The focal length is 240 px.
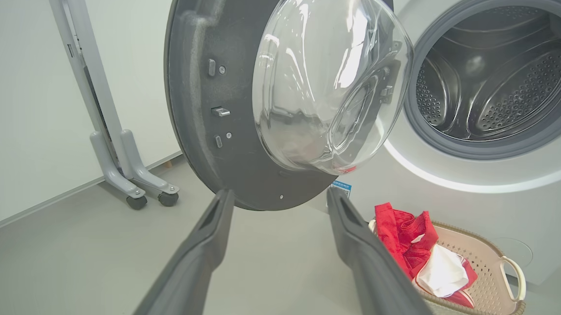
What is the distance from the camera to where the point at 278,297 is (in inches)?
21.63

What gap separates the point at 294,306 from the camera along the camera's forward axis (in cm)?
53.8

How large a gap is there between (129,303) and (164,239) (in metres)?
0.17

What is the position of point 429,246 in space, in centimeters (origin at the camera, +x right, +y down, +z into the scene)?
(33.4, 19.9, 52.0)

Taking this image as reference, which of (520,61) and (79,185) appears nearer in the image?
(520,61)

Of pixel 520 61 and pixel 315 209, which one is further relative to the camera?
pixel 315 209

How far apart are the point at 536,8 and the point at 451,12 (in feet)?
0.45

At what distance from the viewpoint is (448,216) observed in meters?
0.62

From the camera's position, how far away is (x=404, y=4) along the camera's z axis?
0.52m

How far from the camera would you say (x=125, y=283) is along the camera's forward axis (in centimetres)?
50.3

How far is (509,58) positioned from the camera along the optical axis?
478mm

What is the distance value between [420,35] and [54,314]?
0.96 m

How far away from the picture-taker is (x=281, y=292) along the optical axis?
559 millimetres

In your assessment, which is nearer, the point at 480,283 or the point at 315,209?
the point at 480,283

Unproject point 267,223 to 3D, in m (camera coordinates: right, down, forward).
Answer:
(-0.039, 0.211, 0.744)

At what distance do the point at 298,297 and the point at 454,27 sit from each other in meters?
0.70

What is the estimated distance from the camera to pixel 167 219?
0.68 meters
